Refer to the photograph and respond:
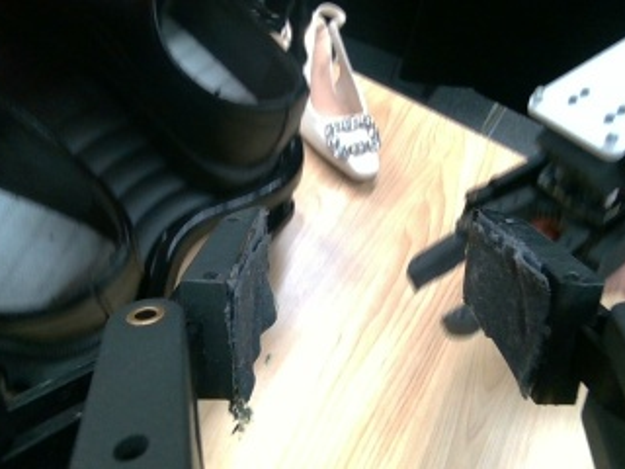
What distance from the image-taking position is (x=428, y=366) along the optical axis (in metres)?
0.36

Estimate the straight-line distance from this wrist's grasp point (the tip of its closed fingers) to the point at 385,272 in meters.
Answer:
0.30

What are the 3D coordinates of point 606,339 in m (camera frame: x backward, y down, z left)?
(-0.068, 0.017, -0.048)

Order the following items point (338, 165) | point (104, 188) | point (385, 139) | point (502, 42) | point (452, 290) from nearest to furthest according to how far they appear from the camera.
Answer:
point (104, 188)
point (452, 290)
point (338, 165)
point (385, 139)
point (502, 42)

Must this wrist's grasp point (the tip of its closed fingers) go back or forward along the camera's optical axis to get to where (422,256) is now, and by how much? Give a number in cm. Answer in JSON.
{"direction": "forward", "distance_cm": 14.3}

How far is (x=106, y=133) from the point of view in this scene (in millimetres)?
282

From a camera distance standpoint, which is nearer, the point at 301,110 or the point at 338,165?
the point at 301,110

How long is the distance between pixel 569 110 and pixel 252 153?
177 millimetres

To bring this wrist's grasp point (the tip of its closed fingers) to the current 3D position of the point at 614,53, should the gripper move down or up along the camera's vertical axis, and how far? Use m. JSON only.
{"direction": "up", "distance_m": 0.090}

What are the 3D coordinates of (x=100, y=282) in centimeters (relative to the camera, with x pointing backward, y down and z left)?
(-21.6, 2.4, 10.7)

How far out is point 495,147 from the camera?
1.719 feet

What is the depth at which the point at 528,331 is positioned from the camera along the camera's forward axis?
0.08 metres

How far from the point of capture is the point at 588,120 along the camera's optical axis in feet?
0.64

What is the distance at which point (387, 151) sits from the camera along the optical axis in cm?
49.7

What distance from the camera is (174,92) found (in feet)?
0.82

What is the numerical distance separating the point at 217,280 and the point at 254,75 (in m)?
0.24

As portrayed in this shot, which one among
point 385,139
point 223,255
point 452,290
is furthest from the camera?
point 385,139

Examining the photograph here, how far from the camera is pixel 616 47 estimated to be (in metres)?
0.20

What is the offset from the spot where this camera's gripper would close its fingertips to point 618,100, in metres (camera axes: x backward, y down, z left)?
(-0.080, -0.064, -0.129)

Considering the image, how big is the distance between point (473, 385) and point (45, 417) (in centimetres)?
35.3

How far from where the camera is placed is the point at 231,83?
0.29m

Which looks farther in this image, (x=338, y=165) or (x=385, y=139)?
(x=385, y=139)

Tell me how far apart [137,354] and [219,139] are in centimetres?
21.1

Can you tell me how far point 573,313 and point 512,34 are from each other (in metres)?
1.31

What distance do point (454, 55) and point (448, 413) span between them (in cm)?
117.1

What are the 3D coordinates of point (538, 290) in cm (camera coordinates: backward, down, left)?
(-7.6, 1.0, -4.1)

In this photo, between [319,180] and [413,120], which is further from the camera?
[413,120]
